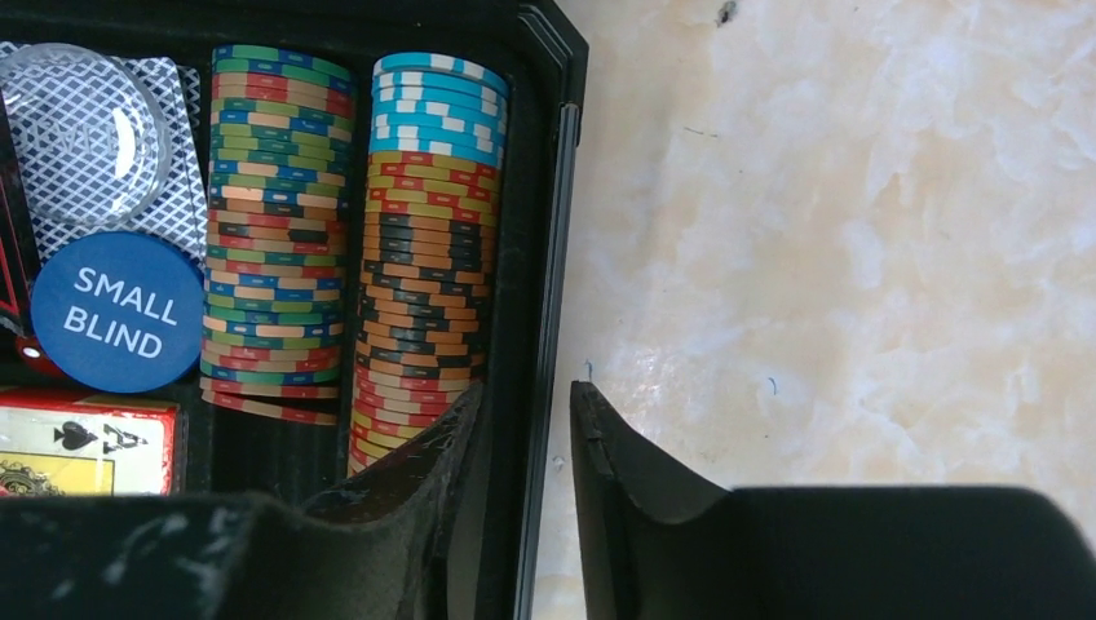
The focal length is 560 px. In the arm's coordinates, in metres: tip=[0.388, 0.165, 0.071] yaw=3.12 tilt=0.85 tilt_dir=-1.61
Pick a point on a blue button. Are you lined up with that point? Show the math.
Blue button: pixel (115, 297)
Spot straight below the gripper: (533, 387)
Gap right in the image ≈ -0.124 m
Gap up in the image ≈ 0.024 m
Image right, in the arm's axes = (cos(yaw), sin(yaw)) = (cos(3.12), sin(3.12)) = (-1.000, 0.022)
Image up, in the arm's axes = (-sin(yaw), cos(yaw)) = (-0.022, -1.000)
Move = gap right × image right + gap up × image up = -0.124 × (-1.000, 0.022) + 0.024 × (-0.022, -1.000) = (0.123, -0.027) m
Target = tip + move = (0.388, 0.165) + (0.123, -0.027) = (0.511, 0.138) m
Distance to move = √(0.123² + (-0.027)²) = 0.126 m
Lined up (within 0.02 m)? 0.126 ≥ 0.02, so no
